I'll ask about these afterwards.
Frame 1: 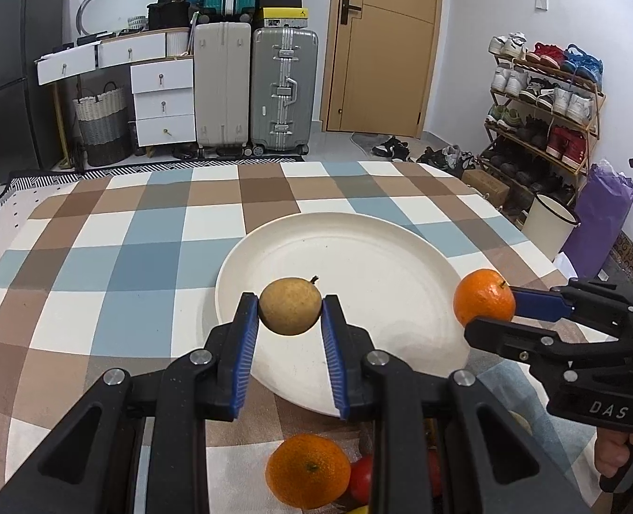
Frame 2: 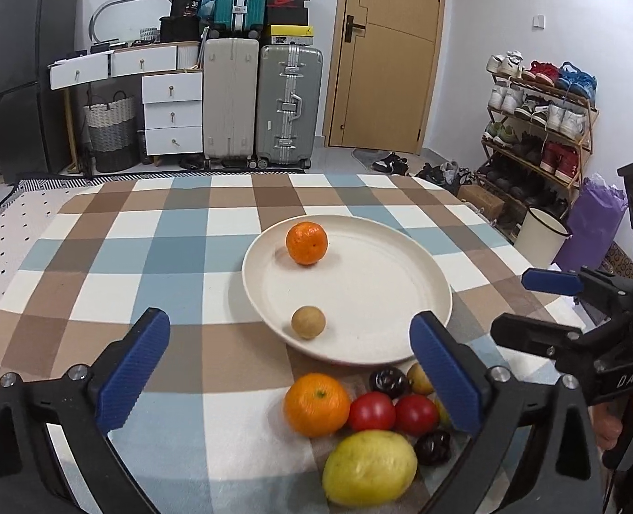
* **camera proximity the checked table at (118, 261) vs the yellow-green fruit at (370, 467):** yellow-green fruit
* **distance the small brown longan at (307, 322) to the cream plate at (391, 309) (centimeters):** 11
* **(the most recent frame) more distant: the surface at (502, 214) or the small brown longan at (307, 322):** surface at (502, 214)
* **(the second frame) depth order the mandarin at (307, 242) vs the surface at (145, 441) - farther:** mandarin at (307, 242)
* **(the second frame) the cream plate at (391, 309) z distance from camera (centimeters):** 32
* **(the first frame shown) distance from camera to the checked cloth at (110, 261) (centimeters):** 28
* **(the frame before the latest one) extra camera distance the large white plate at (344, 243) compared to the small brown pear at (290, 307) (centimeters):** 22
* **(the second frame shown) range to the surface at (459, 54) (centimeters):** 197
